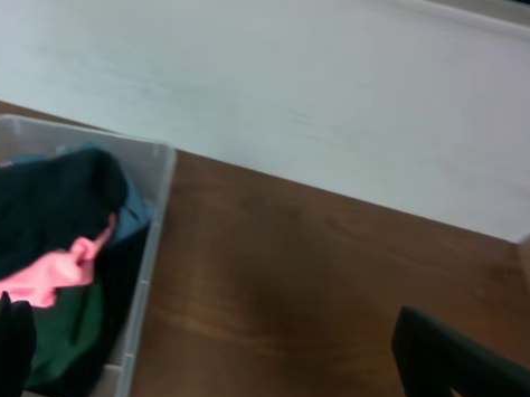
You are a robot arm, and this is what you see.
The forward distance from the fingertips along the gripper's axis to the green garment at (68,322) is 0.226 meters.
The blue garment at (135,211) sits 0.430 meters from the gripper's fingertips.
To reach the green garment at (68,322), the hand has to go left.
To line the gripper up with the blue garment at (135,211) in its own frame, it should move 0.112 meters left and 0.156 meters down.
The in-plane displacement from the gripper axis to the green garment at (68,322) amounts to 0.157 meters left and 0.211 meters down.
